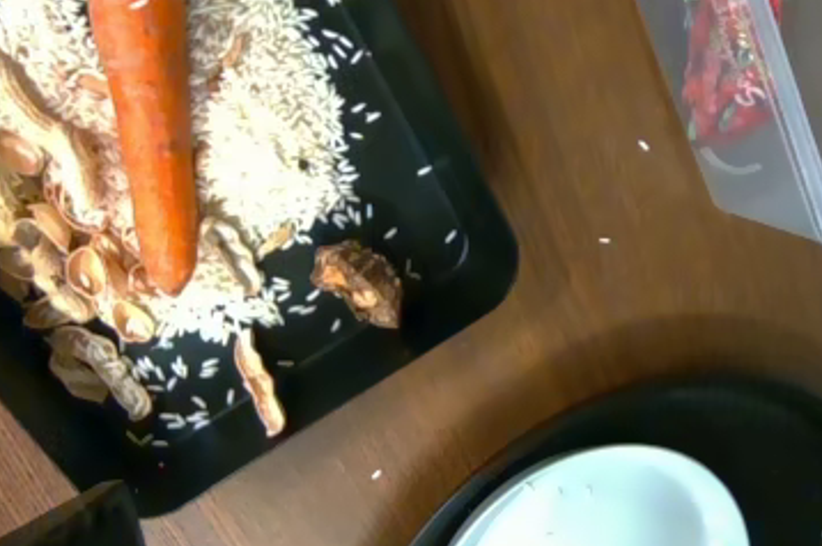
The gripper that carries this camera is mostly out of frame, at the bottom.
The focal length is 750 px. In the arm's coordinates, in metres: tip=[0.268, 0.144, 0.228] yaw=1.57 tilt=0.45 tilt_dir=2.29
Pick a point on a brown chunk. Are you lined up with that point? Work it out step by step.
Brown chunk: pixel (357, 276)
Going straight down, the gripper lands at: (314, 247)
Error right in the picture ≈ 0.016 m
Error up in the picture ≈ -0.010 m
Picture right, in the arm's axes = (cos(yaw), sin(yaw)) = (cos(1.57), sin(1.57)) = (0.001, 1.000)
Picture up, in the arm's axes = (-sin(yaw), cos(yaw)) = (-1.000, 0.001)
Move = error right × picture right + error up × picture up = 0.016 × (0.001, 1.000) + (-0.010) × (-1.000, 0.001) = (0.010, 0.016) m
New position = tip + move = (0.268, 0.144) + (0.010, 0.016) = (0.278, 0.160) m
Length of the move = √(0.010² + 0.016²) = 0.019 m
Lined up (within 0.02 m)? 0.019 < 0.02, so yes
